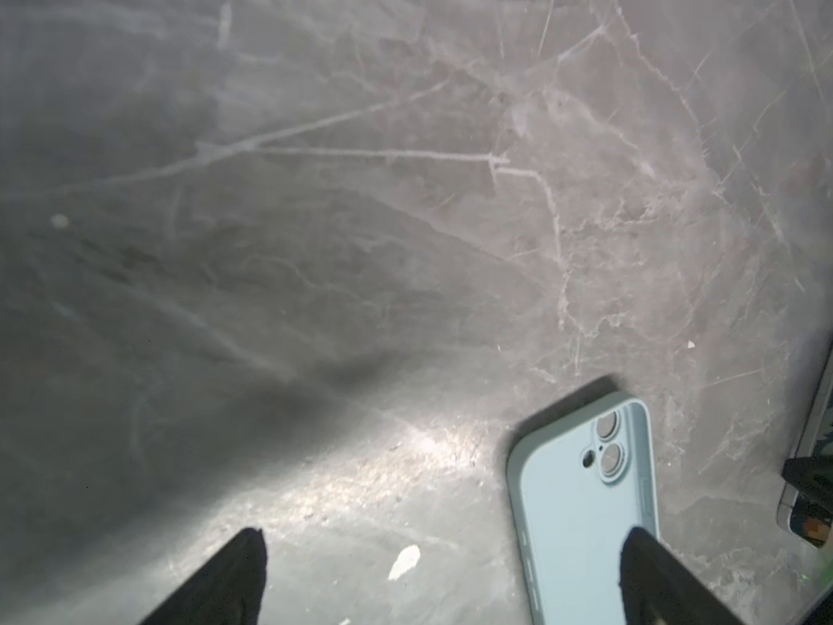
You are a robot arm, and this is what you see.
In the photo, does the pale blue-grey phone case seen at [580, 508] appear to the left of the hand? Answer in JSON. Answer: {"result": false}
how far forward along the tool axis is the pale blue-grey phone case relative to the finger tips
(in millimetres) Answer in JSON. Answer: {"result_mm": 68}
